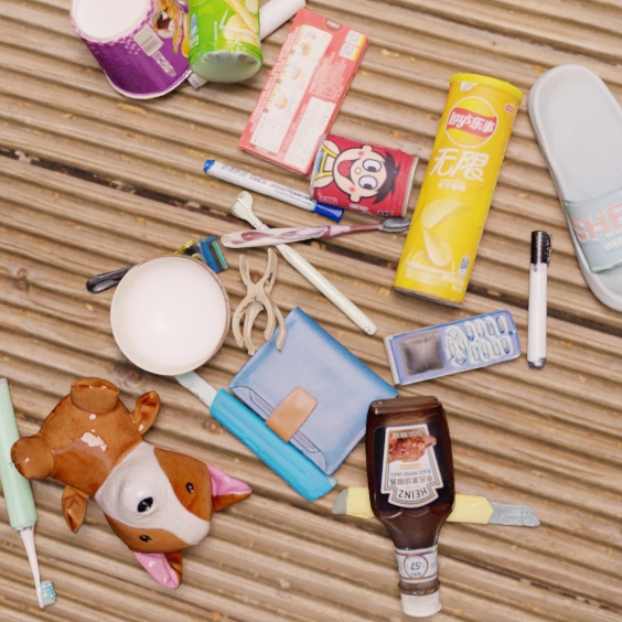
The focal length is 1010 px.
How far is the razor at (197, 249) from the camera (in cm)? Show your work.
Edge pixels: (87, 291), (222, 249)
True size across the view ≈ 14.0 cm
Size in the image = √((222 − 87)² + (291 − 249)²) = 141 px
Depth = focal length × true size ÷ size in the image = 1010 × 14.0 ÷ 141 = 100.3 cm
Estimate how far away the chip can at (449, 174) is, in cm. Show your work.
Edge pixels: (492, 76), (428, 300)
True size across the view ≈ 21.9 cm
Size in the image = √((492 − 428)² + (300 − 76)²) = 233 px
Depth = focal length × true size ÷ size in the image = 1010 × 21.9 ÷ 233 = 94.9 cm
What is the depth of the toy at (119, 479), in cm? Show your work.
Edge pixels: (24, 436), (177, 588)
True size across the view ≈ 19.9 cm
Size in the image = √((177 − 24)² + (588 − 436)²) = 216 px
Depth = focal length × true size ÷ size in the image = 1010 × 19.9 ÷ 216 = 93.1 cm
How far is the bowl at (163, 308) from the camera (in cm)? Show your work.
Edge pixels: (170, 255), (170, 376)
True size across the view ≈ 11.6 cm
Size in the image = 376 − 255 = 121 px
Depth = focal length × true size ÷ size in the image = 1010 × 11.6 ÷ 121 = 96.8 cm
